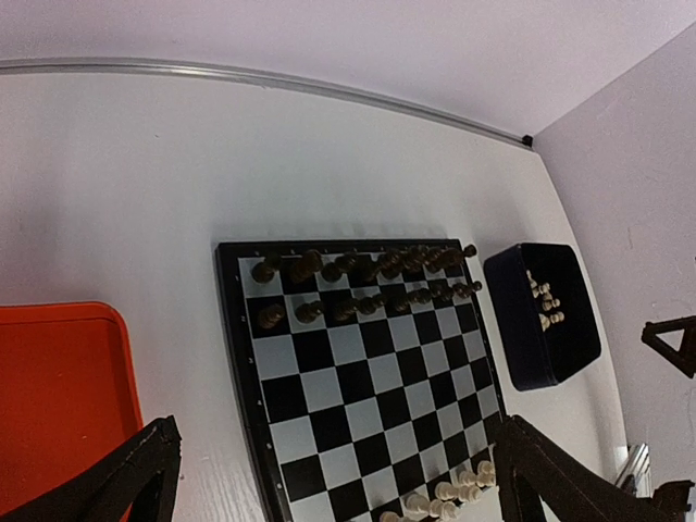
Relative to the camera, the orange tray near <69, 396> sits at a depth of 19.3 cm.
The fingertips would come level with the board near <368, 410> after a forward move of 14.2 cm.
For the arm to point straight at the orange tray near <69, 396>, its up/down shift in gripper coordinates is 8.4 cm down.
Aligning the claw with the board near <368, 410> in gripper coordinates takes 2.5 cm to the right and 15.2 cm down.
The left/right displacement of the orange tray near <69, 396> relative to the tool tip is 18.4 cm to the left.
